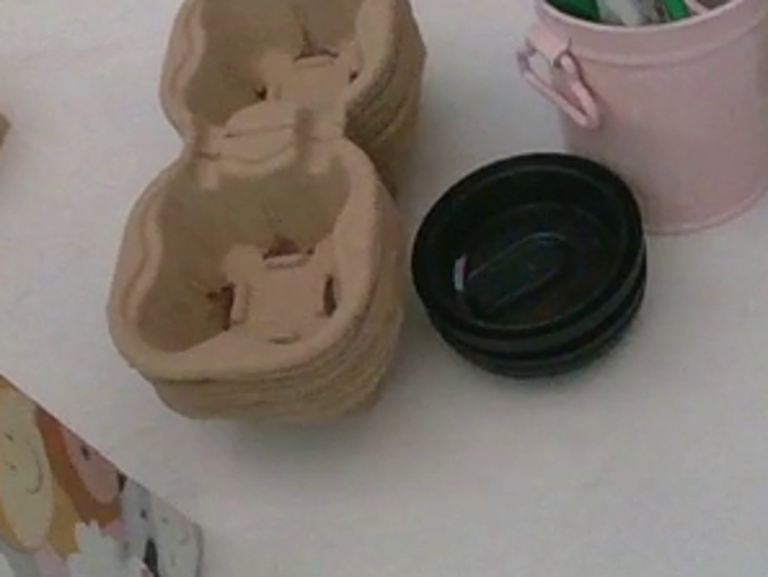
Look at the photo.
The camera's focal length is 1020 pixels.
Q: Which way must the black lid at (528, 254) move to reach the pink bucket at (673, 104), left or right?
A: Right
Q: Does the black lid stay within the width that fits between gripper fingers opened to 0.06 meters? Answer yes or no.
A: No
Q: Is the black lid down or up from the pink bucket at (673, 104), going by the image?
A: Down
